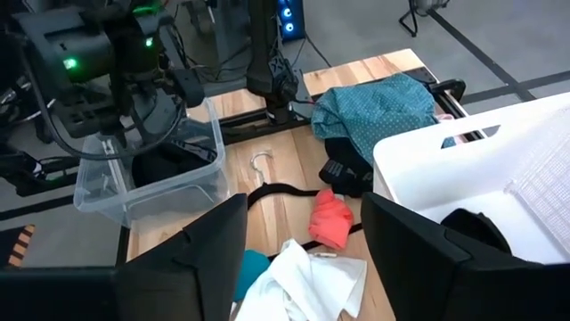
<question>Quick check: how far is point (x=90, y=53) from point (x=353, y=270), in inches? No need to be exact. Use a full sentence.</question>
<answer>Point (x=90, y=53) and point (x=353, y=270) sit about 17 in from each other.</answer>
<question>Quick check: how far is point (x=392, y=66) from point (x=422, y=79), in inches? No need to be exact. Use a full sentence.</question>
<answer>Point (x=392, y=66) and point (x=422, y=79) sit about 4 in from each other.</answer>
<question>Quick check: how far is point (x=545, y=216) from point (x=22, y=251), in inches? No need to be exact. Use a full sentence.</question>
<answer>Point (x=545, y=216) and point (x=22, y=251) sit about 83 in from each other.</answer>
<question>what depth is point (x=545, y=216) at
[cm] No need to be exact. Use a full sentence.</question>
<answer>The camera is separated from point (x=545, y=216) by 45 cm.</answer>
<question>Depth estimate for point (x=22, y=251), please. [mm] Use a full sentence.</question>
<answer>The estimated depth of point (x=22, y=251) from the camera is 1493 mm.</answer>
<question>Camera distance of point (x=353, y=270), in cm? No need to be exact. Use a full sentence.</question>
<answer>Point (x=353, y=270) lies at roughly 45 cm from the camera.</answer>
